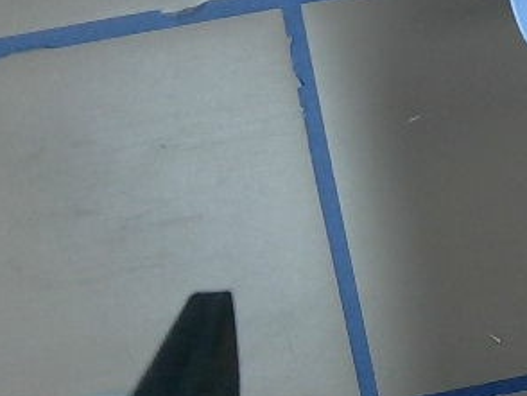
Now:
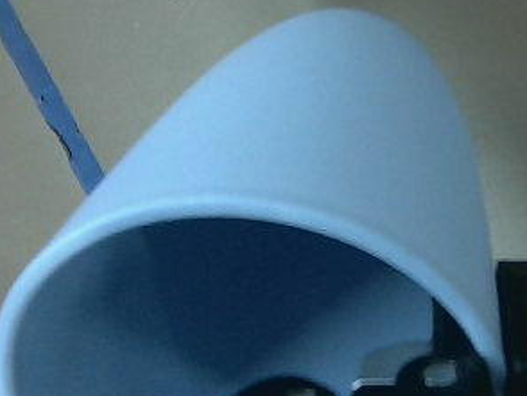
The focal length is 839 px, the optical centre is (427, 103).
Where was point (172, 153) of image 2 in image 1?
out of view
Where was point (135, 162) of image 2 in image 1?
out of view
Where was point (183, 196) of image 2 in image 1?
out of view
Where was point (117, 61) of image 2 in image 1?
out of view
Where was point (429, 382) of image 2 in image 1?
on the gripper
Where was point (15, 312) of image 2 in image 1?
out of view
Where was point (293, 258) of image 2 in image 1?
out of view
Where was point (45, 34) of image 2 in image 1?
out of view
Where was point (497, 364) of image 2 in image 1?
on the gripper
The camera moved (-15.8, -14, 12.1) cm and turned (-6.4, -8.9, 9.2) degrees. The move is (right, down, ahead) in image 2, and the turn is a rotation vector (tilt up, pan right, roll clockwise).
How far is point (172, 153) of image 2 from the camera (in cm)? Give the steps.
Match in image 1: out of view, so can't triangulate
Depth by eye: about 12.7 cm
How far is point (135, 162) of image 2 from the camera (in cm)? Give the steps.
Match in image 1: out of view, so can't triangulate
Depth by eye: about 13.2 cm
